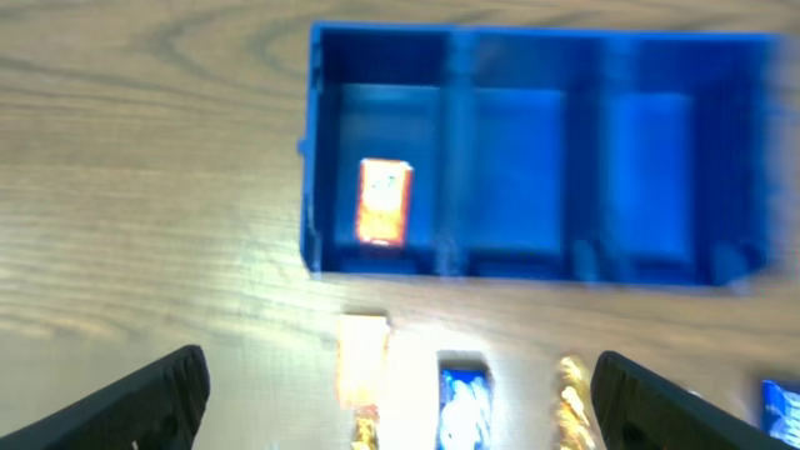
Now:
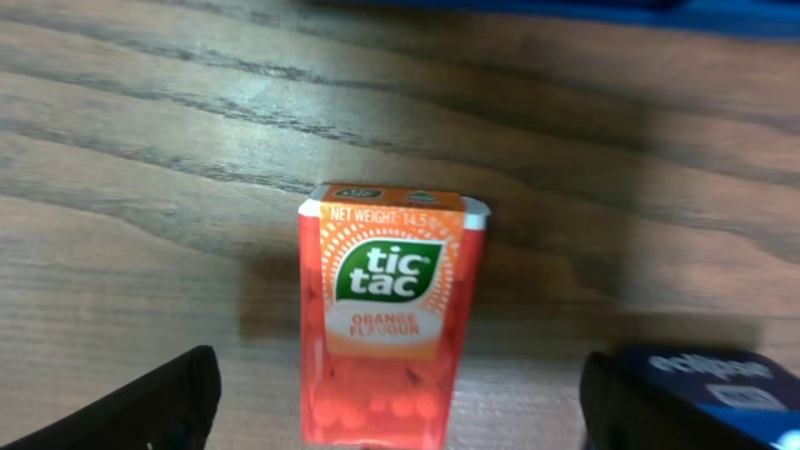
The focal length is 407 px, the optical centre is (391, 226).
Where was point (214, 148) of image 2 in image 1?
[314, 310]
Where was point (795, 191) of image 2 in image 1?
[482, 318]
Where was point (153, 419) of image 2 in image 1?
on the gripper
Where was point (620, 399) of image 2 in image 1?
on the gripper
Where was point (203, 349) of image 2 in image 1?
on the gripper
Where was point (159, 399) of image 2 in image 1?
on the gripper
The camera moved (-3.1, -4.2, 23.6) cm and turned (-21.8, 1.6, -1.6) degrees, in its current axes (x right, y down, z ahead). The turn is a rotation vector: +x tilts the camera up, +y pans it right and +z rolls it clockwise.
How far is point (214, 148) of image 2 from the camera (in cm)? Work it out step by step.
Match in image 1: (314, 310)
Lens distortion: small
Without the rotation = (314, 310) rotated by (21.8, -1.6, 1.6) degrees = (302, 151)
Parallax in x = 302 - 214 = 88 px
Pixels from centre = 302 - 391 = -89 px
Depth = (focal length * move right - pixels from centre * move ahead) / parallax = (407 * (-3.1) - (-89) * 23.6) / 88 = (-1261.7 - (-2100.4)) / 88 = 838.7 / 88 = 9.5 cm
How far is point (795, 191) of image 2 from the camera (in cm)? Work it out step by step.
Match in image 1: (482, 318)
Lens distortion: small
Without the rotation = (482, 318) rotated by (21.8, -1.6, 1.6) degrees = (468, 163)
Parallax in x = 468 - 795 = -327 px
Pixels from centre = 468 - 391 = 77 px
Depth = (focal length * move right - pixels from centre * move ahead) / parallax = (407 * (-3.1) - 77 * 23.6) / (-327) = (-1261.7 - 1817.2) / (-327) = -3078.9 / (-327) = 9.4 cm
